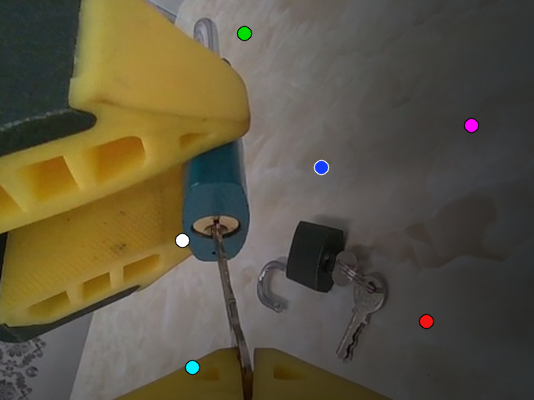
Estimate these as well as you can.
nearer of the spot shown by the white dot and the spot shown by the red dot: the spot shown by the white dot
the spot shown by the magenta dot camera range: 193 millimetres
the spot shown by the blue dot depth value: 273 millimetres
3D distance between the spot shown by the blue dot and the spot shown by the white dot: 165 millimetres
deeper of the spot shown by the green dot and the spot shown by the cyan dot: the spot shown by the green dot
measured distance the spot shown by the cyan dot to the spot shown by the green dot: 415 millimetres
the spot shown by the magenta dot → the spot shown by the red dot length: 80 millimetres
